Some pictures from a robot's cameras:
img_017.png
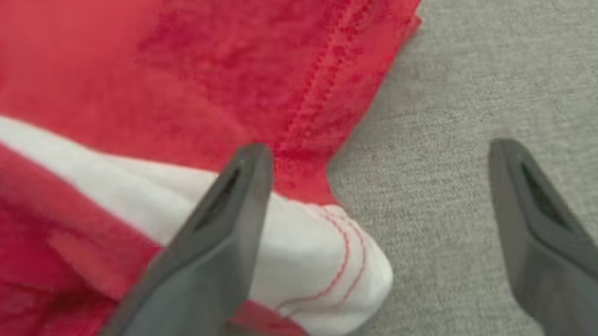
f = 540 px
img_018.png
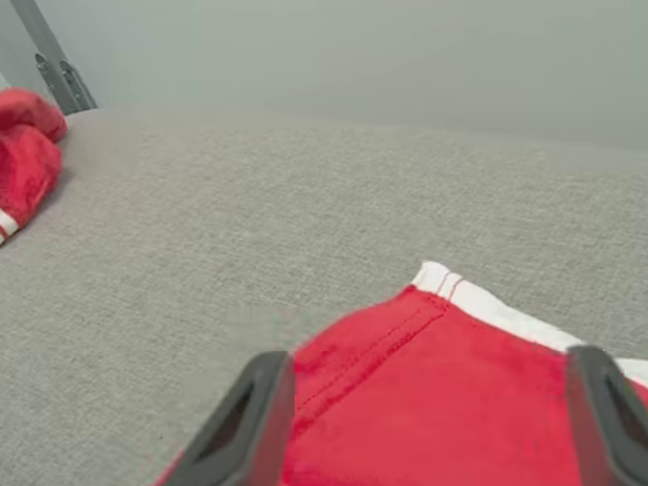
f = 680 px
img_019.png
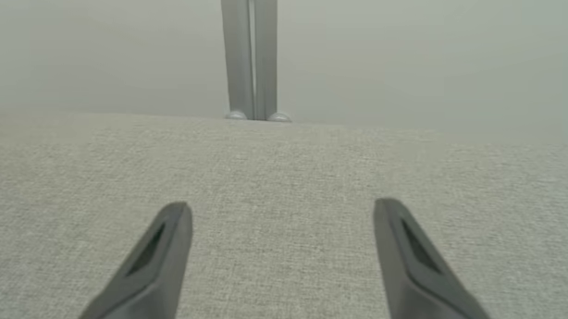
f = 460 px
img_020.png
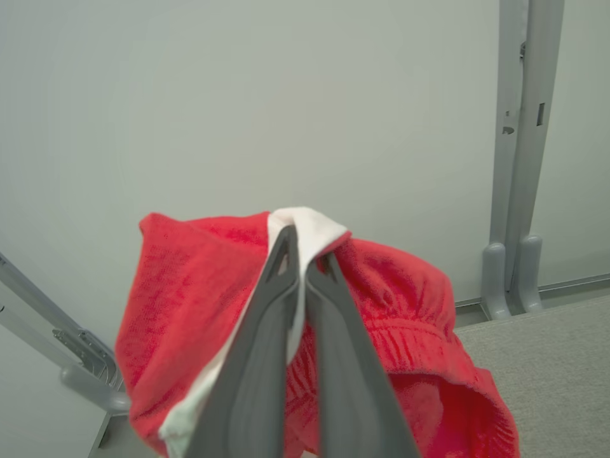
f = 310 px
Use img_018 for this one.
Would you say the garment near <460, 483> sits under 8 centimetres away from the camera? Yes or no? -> No
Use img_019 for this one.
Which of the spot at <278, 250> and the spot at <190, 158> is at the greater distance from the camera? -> The spot at <190, 158> is further away.
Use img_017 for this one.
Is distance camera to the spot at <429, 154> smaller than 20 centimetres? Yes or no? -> Yes
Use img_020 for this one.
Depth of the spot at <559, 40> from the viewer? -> I'd estimate 39.8 centimetres.
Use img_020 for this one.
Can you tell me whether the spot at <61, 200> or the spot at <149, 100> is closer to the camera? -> The spot at <149, 100>, I think.
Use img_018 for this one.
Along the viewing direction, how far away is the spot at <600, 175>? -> It's roughly 33.2 centimetres from the lens.
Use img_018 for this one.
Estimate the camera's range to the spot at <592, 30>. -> Depth: 60.0 centimetres.
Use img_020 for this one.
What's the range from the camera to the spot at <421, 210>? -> Depth: 54.7 centimetres.
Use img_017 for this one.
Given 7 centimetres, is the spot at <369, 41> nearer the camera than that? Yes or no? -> No
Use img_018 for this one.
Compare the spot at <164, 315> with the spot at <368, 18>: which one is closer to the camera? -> the spot at <164, 315>
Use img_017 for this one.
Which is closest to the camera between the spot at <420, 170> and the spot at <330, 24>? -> The spot at <330, 24> is closer.
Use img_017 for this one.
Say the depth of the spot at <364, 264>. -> Depth: 12.3 centimetres.
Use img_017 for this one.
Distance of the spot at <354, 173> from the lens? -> That's 15.5 centimetres.
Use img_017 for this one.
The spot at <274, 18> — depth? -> 13.0 centimetres or so.
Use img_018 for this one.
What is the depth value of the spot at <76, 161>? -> That's 50.8 centimetres.
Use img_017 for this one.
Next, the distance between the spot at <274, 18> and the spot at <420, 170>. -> Approximately 6.0 centimetres.
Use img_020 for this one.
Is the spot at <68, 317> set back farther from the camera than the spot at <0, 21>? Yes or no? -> Yes
